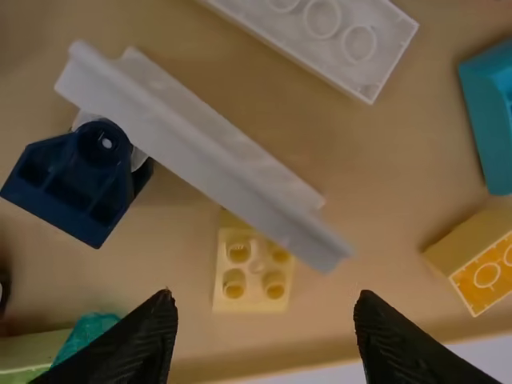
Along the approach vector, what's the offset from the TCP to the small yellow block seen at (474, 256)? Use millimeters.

About 42 mm

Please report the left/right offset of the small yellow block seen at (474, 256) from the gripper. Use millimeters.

Right by 94 mm

